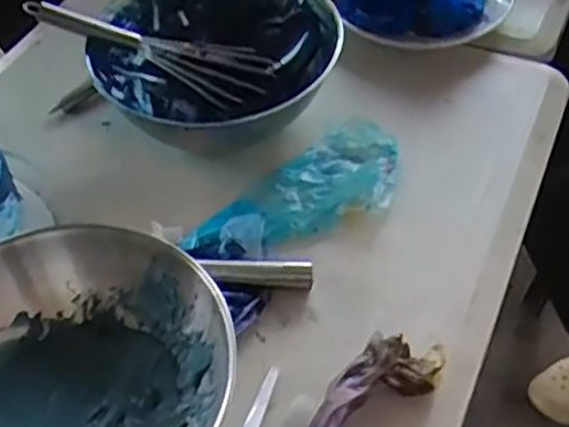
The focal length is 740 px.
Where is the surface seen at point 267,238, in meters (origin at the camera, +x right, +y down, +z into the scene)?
(-0.015, 0.022, 0.655)

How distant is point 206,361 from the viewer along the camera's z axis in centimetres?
53.6

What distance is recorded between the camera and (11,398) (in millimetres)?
559

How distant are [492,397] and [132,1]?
0.982 meters

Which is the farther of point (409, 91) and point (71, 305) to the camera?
point (409, 91)

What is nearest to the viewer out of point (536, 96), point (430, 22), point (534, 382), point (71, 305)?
point (71, 305)

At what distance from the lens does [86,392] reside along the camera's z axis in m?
0.562

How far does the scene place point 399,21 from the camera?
76.9cm

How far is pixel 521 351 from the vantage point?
133.7 cm

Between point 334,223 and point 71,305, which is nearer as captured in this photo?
point 71,305

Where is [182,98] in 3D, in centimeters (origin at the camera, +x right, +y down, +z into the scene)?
(-10.6, -11.9, 76.3)

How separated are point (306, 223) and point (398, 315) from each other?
0.397 ft

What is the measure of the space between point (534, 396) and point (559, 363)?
8.1 cm

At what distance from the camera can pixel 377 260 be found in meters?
0.648

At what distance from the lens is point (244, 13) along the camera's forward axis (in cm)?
81.7

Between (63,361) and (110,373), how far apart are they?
0.137 feet

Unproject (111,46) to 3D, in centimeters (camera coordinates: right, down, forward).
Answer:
(-17.1, -16.5, 72.7)

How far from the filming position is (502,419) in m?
1.332

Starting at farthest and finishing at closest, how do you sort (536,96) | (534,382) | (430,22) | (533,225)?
1. (534,382)
2. (533,225)
3. (430,22)
4. (536,96)

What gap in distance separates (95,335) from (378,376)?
0.745ft

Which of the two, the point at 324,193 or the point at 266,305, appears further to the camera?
the point at 324,193

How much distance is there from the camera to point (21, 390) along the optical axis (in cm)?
56.3

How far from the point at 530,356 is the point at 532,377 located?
4.4 centimetres
